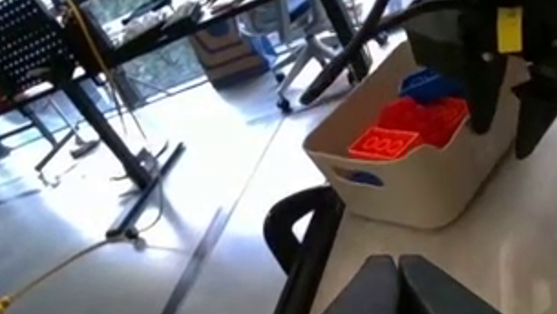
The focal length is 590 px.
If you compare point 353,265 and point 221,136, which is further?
point 221,136

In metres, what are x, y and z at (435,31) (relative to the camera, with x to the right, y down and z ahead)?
(0.095, -0.076, 0.355)

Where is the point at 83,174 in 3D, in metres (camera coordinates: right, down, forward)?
(-1.204, 0.112, 3.770)

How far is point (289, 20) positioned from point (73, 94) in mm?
1053

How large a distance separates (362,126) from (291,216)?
10.6cm

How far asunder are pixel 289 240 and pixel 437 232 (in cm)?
14.5

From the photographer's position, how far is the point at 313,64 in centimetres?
324.2

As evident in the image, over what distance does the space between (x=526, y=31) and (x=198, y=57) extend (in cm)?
340.4

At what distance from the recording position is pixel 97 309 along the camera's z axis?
7.802 ft

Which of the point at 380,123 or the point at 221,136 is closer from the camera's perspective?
the point at 380,123

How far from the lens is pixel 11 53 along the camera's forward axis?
225.7cm

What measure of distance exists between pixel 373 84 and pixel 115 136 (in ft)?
8.336

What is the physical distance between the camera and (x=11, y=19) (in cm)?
216.0

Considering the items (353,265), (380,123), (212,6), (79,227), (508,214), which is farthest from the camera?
(79,227)

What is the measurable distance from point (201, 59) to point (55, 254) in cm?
142.3

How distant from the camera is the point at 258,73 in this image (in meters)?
3.636

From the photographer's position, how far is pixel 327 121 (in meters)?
0.534

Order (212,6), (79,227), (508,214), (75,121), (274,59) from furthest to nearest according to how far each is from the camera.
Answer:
(75,121), (274,59), (79,227), (212,6), (508,214)

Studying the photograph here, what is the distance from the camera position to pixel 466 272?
41.6 centimetres

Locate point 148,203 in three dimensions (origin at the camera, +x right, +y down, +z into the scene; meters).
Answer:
(-0.631, 0.231, 2.956)

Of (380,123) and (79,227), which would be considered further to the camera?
(79,227)

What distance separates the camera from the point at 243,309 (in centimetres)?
193.3

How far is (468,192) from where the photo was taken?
18.04 inches
